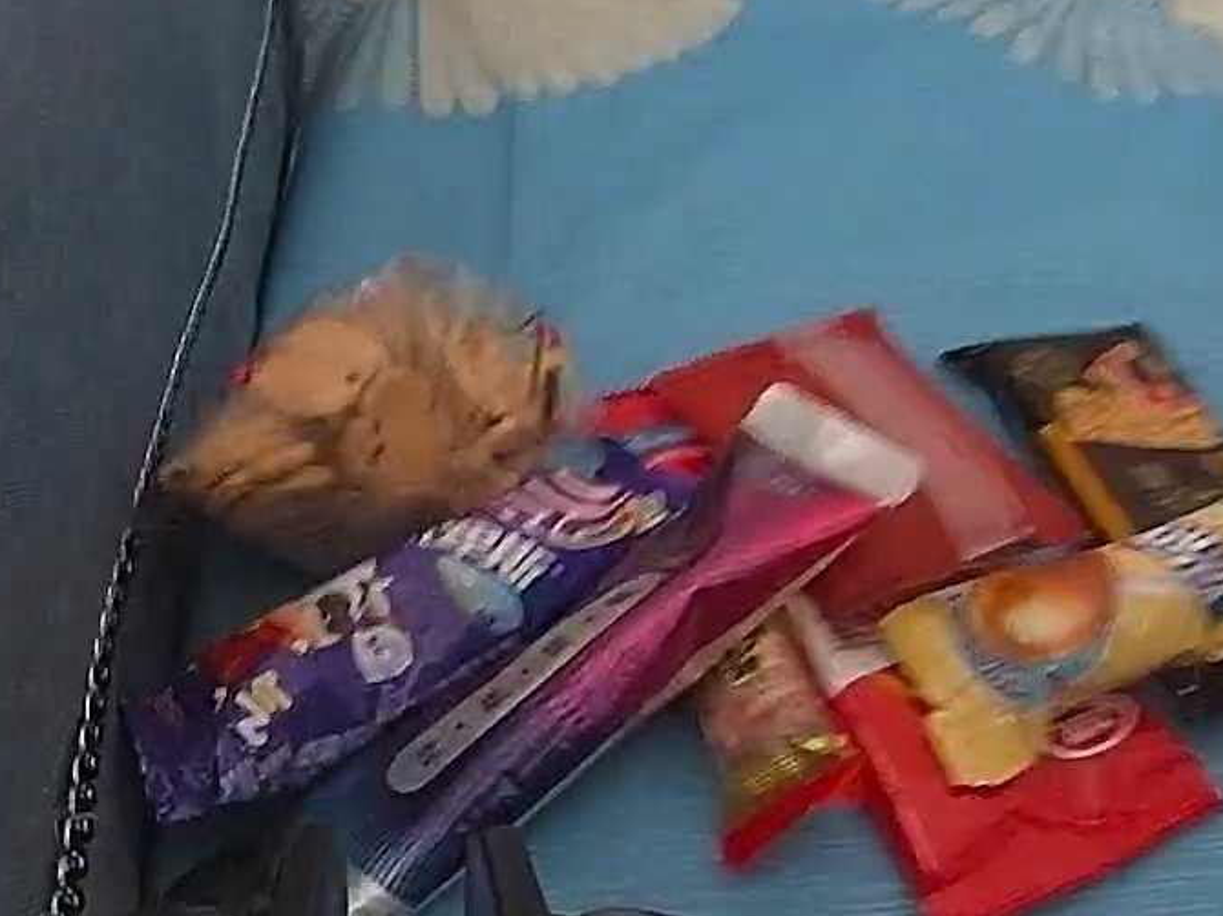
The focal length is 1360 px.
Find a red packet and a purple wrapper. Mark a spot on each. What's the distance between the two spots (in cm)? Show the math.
Red packet: at (981, 508), depth ≈ 23.7 cm
Purple wrapper: at (404, 632), depth ≈ 22.8 cm
Difference across the image ≈ 10.9 cm
Depth difference = 23.7 - 22.8 = 0.9 cm
Distance = √(difference across the image² + depth difference²) = √(10.9² + 0.9²) = 10.9 cm
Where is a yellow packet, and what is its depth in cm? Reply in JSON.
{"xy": [1001, 648], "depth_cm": 21.0}
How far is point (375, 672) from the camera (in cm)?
22.4
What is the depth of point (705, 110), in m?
0.398
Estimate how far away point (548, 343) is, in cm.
26.3
